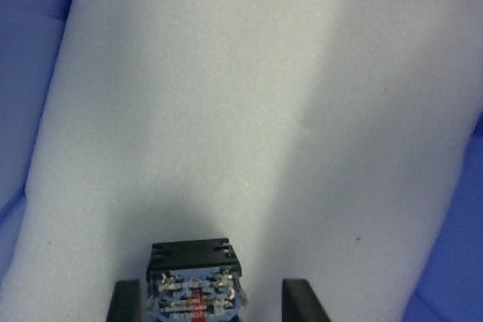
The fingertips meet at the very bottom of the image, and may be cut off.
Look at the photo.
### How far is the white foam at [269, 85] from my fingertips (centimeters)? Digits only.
9.5

